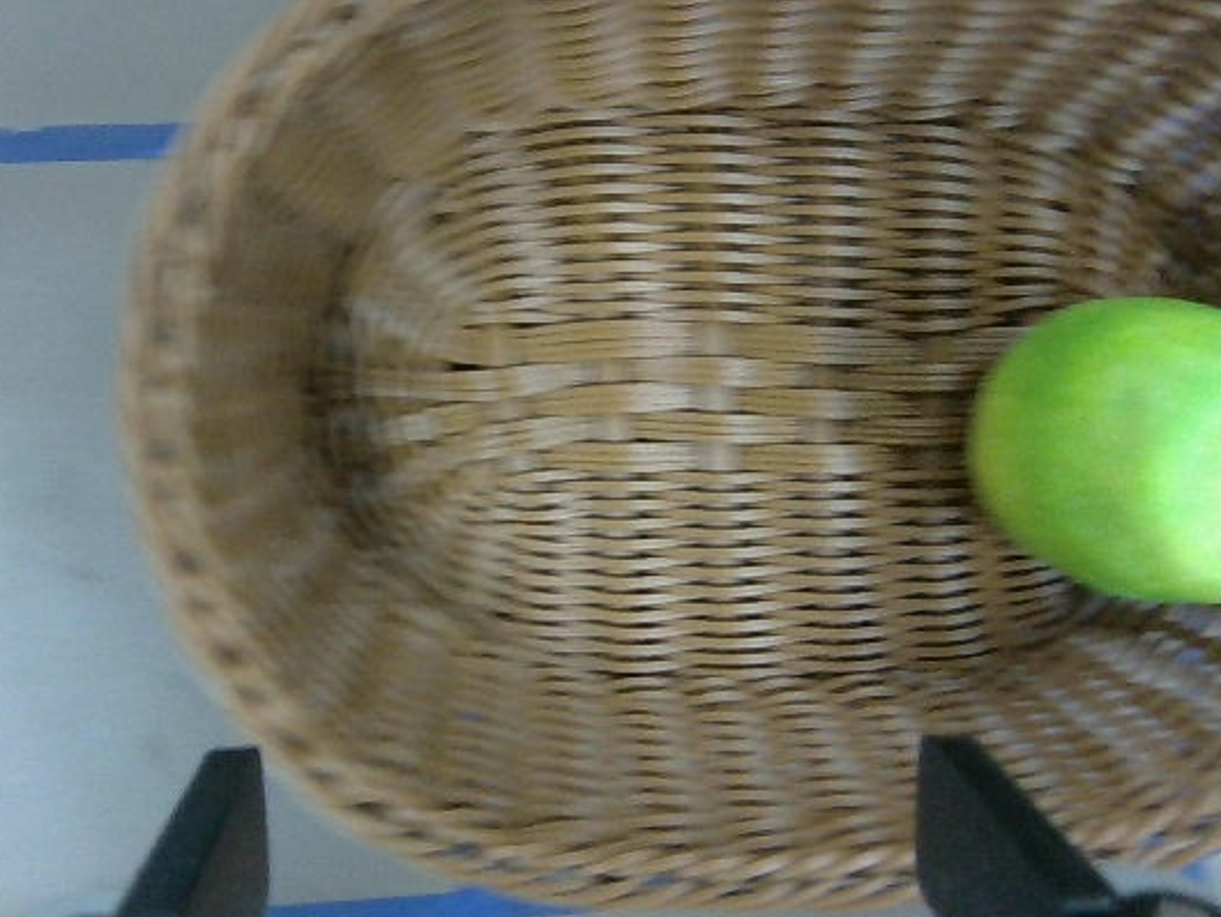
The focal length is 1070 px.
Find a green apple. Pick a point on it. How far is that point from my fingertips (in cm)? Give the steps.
Where the fingertips would meet: pixel (583, 766), depth ≈ 16.0 cm
Green apple: pixel (1102, 450), depth ≈ 26.0 cm
Forward = object depth - fingertip depth = 26.0 - 16.0 = 10.0 cm
Right of the fingertips ≈ 13.3 cm
Down from the fingertips ≈ -4.1 cm
Straight-line distance = √(forward² + right² + down²) = √(10.0² + 13.3² + (-4.1)²) = 17.1 cm
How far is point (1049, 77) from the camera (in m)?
0.284
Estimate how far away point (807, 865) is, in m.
0.256
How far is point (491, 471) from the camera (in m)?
0.303
